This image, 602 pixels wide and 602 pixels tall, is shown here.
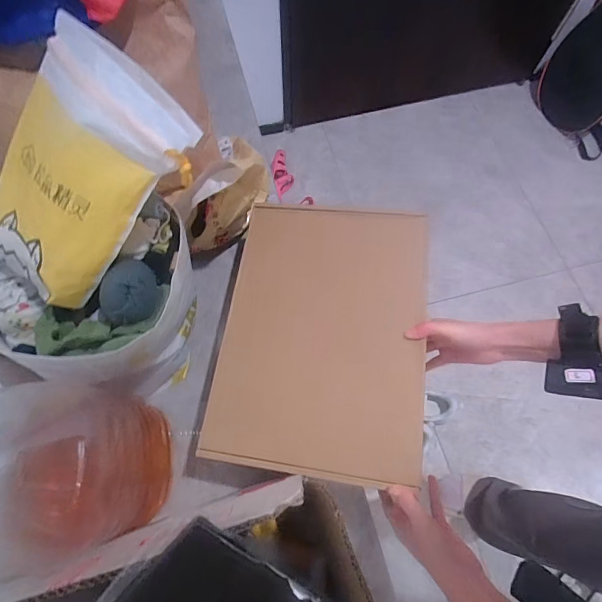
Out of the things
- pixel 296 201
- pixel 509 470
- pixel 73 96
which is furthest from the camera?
pixel 296 201

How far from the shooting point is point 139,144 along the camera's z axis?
34.8 centimetres

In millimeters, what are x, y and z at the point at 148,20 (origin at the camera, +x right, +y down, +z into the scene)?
(-196, -361, 484)

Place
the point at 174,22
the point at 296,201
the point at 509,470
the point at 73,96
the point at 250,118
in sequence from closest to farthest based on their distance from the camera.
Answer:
the point at 73,96
the point at 174,22
the point at 250,118
the point at 509,470
the point at 296,201

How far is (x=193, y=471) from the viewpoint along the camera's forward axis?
548 mm

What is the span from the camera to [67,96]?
34.4 cm

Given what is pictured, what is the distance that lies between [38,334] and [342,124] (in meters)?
1.313

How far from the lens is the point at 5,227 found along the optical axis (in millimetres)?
402

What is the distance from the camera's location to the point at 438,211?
1299 millimetres

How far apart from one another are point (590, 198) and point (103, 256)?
1.605 m

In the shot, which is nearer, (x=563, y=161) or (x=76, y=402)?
(x=76, y=402)

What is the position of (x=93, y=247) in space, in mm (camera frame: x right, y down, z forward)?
(-220, -56, 394)

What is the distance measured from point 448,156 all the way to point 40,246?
1.382 meters

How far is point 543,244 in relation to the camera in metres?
1.291

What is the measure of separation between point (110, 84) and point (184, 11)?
9.89 inches

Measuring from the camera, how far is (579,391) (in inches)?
15.74

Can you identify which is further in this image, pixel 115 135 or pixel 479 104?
pixel 479 104

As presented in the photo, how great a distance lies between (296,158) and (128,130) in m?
1.070

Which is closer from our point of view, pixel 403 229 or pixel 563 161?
pixel 403 229

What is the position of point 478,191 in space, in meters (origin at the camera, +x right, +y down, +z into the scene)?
(0.622, -0.384, 1.334)

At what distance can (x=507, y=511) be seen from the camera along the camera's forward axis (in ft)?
2.375

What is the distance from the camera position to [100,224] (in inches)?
15.01

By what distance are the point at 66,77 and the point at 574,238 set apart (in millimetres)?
1505
